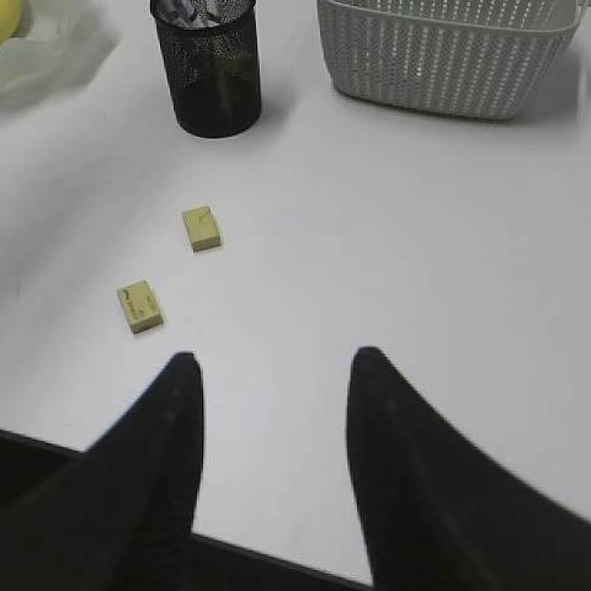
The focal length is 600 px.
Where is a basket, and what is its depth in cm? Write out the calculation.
Pixel: (470, 58)
Opposite edges: (325, 59), (558, 59)
Span in the image = 558 - 325 = 233 px
Actual span ≈ 17.7 cm
Distance from the camera = focal length · actual span / span in the image = 600 · 17.7 / 233 = 45.6 cm
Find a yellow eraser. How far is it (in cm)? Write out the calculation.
Pixel: (137, 298)
Opposite edges: (125, 312), (155, 300)
Span in the image = √((155 - 125)² + (312 - 300)²) = 32 px
Actual span ≈ 2.0 cm
Distance from the camera = focal length · actual span / span in the image = 600 · 2.0 / 32 = 37.5 cm
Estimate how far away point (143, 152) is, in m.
0.492
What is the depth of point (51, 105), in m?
0.535
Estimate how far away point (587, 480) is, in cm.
31.7
